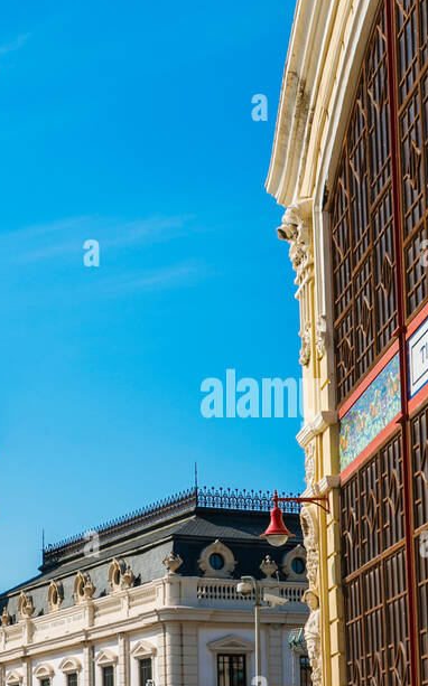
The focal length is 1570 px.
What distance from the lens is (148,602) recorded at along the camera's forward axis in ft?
216

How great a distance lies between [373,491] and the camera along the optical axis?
75.2 feet

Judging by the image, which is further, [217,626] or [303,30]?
[217,626]

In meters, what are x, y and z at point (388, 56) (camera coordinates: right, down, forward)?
(2.42, -3.96, 21.98)

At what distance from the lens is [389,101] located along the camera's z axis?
2193 cm

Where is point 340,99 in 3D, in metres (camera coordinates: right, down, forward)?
(1.97, -3.80, 24.76)

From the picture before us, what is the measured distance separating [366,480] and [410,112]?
5705mm

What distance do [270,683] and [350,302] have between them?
42781 mm

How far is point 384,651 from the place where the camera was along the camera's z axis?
865 inches

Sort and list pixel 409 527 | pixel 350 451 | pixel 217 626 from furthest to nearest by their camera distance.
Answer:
pixel 217 626 > pixel 350 451 > pixel 409 527

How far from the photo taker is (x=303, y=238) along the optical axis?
27.8 meters

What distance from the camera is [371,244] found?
23129 mm

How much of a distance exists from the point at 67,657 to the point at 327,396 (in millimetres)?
49732

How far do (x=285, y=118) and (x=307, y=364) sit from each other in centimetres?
440

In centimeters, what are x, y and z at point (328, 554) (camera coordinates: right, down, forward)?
(188, 347, 2554)

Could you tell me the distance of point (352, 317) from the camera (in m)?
24.7

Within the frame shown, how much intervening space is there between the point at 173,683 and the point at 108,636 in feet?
22.6

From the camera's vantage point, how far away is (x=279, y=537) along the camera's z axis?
23754 millimetres

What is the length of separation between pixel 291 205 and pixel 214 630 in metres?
39.5

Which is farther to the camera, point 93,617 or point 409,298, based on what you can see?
point 93,617

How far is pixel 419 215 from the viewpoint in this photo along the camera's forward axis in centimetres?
2026

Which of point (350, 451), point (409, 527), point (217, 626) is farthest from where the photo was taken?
point (217, 626)

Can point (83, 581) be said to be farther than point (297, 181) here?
Yes
